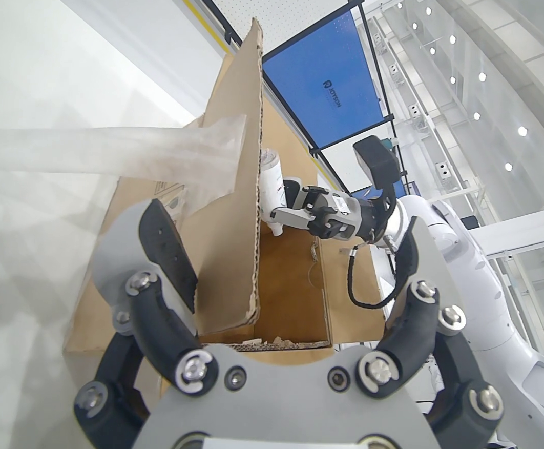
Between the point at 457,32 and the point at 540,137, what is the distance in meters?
2.94

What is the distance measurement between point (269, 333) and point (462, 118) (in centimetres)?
759.0

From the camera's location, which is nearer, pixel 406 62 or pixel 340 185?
pixel 340 185

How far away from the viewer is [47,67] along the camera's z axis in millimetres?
289

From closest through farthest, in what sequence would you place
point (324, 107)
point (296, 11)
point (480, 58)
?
point (296, 11) < point (324, 107) < point (480, 58)

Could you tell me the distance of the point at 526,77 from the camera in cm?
361.3

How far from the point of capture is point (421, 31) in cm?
545.7

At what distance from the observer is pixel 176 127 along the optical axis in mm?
451

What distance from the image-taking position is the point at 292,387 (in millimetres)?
59

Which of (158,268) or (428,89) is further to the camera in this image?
(428,89)

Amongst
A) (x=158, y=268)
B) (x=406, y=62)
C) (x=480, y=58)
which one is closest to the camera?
(x=158, y=268)

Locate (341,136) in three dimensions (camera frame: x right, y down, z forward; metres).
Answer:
(0.922, -1.157, 3.097)

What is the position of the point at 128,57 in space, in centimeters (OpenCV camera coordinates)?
(-72.4, -83.5, 116.9)

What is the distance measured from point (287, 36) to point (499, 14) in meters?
4.98

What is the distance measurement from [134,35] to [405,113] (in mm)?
6216

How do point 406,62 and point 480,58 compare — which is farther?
point 406,62

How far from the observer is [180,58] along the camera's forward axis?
1.50m

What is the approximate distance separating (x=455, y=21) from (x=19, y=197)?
7561 mm

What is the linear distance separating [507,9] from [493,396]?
676.6 centimetres

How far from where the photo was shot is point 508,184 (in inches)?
192.02

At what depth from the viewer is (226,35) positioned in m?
2.02

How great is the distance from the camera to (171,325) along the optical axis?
0.07 meters

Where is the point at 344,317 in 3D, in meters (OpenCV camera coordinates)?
(0.124, 0.158, 0.421)
